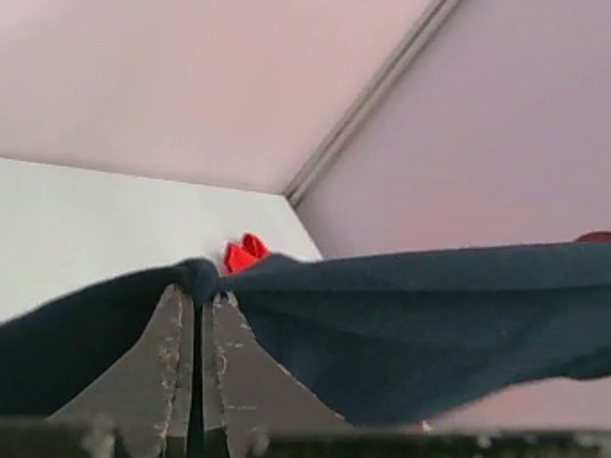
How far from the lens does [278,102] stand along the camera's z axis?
107.6 cm

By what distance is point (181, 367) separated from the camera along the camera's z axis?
9.7cm

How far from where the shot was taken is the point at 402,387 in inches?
7.50

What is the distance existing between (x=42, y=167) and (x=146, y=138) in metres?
0.156

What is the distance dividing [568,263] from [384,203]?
3.097 ft

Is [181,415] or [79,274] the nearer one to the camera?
[181,415]

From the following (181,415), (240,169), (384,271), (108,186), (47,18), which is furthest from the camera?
(240,169)

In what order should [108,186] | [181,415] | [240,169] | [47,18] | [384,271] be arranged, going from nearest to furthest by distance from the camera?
1. [181,415]
2. [384,271]
3. [47,18]
4. [108,186]
5. [240,169]

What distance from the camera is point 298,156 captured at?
3.958 ft

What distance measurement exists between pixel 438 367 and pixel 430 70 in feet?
3.182

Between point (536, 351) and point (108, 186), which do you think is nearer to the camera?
point (536, 351)

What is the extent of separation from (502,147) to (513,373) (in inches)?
33.66

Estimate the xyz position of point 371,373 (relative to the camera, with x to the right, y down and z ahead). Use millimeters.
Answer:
(16, 37, 185)

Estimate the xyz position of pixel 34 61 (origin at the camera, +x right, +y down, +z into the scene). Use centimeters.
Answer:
(-32.0, -19.9, 79.1)

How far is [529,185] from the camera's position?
3.259 feet

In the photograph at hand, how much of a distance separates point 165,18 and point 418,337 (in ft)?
2.451

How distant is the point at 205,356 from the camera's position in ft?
0.339

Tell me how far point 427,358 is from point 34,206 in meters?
0.747

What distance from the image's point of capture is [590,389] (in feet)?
3.019

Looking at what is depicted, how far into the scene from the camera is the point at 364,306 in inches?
7.08

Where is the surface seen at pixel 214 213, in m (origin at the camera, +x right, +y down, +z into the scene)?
(-0.142, -0.024, 1.070)

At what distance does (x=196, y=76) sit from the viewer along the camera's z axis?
0.944m

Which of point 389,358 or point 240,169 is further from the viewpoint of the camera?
point 240,169
